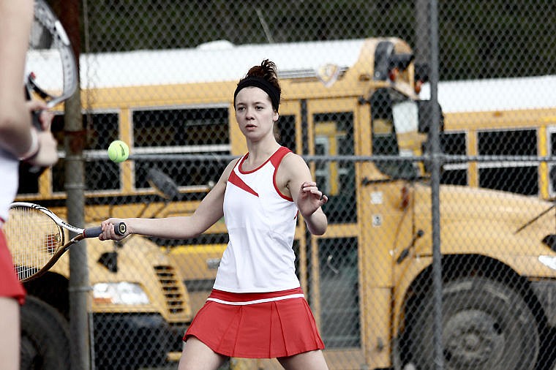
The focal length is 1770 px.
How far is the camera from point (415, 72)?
15.3 metres

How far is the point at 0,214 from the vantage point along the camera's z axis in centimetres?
427

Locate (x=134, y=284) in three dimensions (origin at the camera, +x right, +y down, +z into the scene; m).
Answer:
(-1.08, 0.75, 13.30)

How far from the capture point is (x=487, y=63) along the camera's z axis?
3537cm

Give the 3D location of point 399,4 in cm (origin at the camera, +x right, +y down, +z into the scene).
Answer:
(264, -395, 3869)

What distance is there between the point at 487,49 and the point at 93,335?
78.0 feet

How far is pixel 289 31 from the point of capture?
1393 inches

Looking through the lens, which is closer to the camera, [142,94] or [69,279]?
[69,279]

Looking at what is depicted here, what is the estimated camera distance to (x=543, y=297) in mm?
14016

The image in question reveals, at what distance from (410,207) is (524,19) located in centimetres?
2258

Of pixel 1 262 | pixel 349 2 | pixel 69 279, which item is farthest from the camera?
pixel 349 2

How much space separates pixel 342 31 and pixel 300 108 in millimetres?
23448

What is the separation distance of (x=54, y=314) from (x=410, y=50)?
15.9 ft

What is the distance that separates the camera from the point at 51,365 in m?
13.5

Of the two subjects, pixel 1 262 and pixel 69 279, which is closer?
pixel 1 262

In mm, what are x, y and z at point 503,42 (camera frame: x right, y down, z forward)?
(4764, -3004, 37437)

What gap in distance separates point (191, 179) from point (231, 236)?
301 inches

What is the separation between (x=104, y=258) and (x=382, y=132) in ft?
9.62

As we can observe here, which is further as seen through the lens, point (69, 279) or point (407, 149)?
point (407, 149)

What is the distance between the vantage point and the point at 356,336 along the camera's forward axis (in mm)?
14555

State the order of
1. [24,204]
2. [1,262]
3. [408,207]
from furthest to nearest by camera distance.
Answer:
[408,207] → [24,204] → [1,262]

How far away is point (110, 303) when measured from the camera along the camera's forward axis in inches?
524

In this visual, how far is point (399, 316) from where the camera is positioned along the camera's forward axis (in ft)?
46.9
